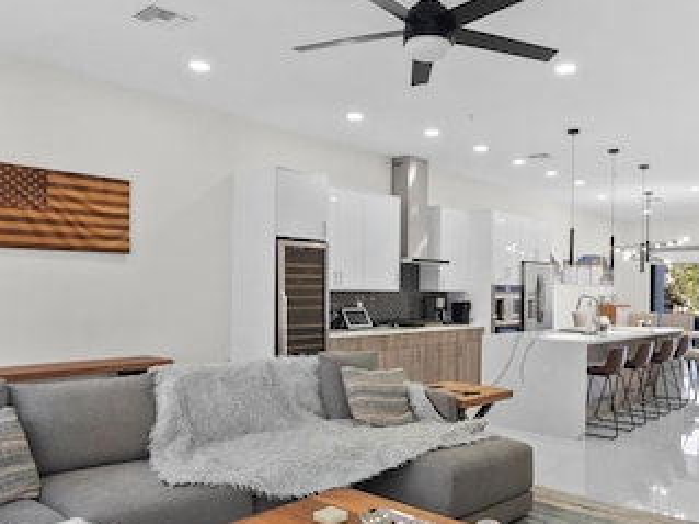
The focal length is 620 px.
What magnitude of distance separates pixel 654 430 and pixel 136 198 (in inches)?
201

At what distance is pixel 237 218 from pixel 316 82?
1.57 m

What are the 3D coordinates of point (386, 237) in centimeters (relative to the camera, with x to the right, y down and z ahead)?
(44, -26, 698)

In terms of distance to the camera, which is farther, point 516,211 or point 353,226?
point 516,211

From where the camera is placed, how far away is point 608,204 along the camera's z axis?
10.4m

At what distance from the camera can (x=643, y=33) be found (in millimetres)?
3708

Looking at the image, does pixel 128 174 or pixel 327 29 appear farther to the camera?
pixel 128 174

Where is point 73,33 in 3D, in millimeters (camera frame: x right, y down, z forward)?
(-1706, -1413, 4184)

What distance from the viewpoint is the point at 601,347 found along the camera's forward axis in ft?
21.1

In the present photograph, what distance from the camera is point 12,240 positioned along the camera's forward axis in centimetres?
454

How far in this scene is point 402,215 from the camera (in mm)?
7267

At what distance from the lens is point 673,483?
405 centimetres

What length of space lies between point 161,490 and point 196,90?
3473mm

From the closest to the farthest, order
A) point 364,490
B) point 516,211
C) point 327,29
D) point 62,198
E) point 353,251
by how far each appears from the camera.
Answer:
point 364,490 → point 327,29 → point 62,198 → point 353,251 → point 516,211

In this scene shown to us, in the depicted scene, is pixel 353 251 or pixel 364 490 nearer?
pixel 364 490

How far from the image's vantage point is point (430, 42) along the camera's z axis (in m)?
2.90

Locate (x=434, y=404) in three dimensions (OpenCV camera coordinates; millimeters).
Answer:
(569, 936, 3989)

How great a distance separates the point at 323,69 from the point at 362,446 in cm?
269

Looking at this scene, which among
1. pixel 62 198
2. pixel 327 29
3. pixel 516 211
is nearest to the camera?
pixel 327 29

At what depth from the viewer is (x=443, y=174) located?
8181mm

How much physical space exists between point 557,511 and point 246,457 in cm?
186

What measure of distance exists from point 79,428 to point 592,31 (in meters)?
3.54

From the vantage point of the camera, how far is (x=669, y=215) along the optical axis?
38.1ft
